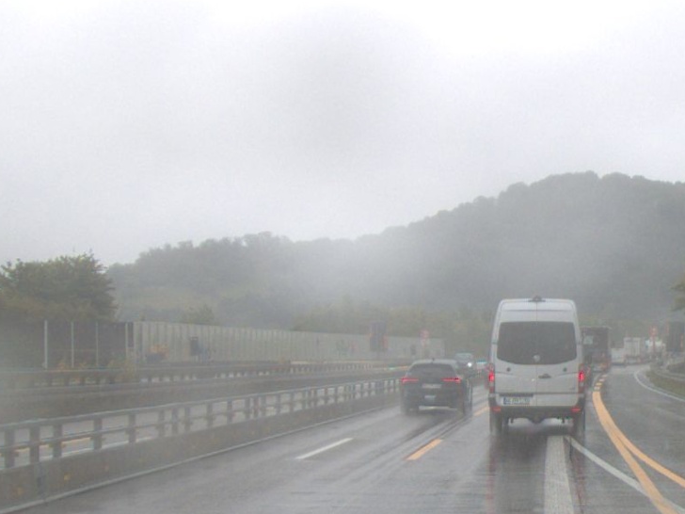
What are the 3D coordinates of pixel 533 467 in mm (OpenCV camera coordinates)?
(3711, 3919, 29509)

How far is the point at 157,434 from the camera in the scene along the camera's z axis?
21.5 metres

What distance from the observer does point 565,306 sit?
2966 cm

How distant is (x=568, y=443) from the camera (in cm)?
2664

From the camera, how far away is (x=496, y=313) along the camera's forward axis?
98.0 ft

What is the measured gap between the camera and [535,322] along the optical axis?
2968 cm

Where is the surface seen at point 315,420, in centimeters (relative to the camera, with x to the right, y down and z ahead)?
(-58, 338, 3332)

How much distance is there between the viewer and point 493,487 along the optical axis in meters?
29.6

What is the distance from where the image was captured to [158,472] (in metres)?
20.3

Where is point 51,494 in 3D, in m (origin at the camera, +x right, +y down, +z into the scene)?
(-3.04, 2.40, 16.55)

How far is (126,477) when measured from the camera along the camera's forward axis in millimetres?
19217

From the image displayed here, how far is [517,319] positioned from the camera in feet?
97.7

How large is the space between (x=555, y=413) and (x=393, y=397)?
1884 centimetres

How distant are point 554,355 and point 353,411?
10.7 meters
